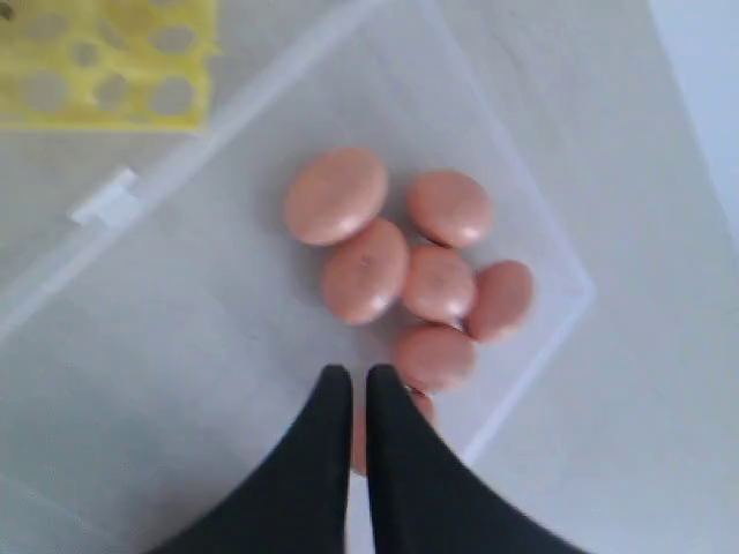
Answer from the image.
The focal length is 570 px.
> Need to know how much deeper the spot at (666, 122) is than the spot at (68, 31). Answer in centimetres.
25.1 cm
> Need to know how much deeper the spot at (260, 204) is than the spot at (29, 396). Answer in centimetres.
4.5 cm
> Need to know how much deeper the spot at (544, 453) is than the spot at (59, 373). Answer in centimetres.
18.5 cm
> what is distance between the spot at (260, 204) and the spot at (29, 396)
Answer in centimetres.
13.4 cm
